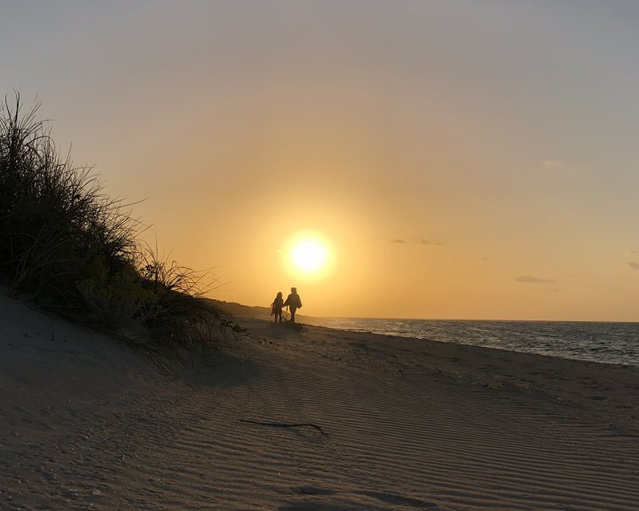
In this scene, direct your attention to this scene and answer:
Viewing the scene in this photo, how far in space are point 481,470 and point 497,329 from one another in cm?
5739

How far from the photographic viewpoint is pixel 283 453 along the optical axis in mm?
4664

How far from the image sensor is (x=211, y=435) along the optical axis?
498 centimetres

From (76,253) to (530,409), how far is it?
8.32m

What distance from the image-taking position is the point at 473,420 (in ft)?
24.2

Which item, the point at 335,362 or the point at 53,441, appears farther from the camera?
the point at 335,362

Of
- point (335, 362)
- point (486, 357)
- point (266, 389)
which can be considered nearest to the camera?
point (266, 389)

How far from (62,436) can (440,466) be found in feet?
11.5

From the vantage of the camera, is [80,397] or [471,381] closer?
[80,397]

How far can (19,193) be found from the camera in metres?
7.34

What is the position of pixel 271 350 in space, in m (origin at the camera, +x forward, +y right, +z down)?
(12.41, -1.26, 2.48)

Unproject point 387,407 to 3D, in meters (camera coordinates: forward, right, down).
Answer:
(7.72, 1.10, 2.46)

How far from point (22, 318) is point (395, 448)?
16.1ft

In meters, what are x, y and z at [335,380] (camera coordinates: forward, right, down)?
(9.85, 0.32, 2.57)

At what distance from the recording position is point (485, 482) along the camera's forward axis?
444 centimetres

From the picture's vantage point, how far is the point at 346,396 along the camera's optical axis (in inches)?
330

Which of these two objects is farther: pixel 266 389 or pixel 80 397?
pixel 266 389

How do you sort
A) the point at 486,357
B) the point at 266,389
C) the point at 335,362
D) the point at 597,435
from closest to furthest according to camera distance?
the point at 597,435 < the point at 266,389 < the point at 335,362 < the point at 486,357

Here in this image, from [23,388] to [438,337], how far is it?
30.7m

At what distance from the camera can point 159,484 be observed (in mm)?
3449

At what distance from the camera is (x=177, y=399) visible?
20.8ft

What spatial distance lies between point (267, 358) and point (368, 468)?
22.5 feet

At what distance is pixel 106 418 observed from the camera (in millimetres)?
4699
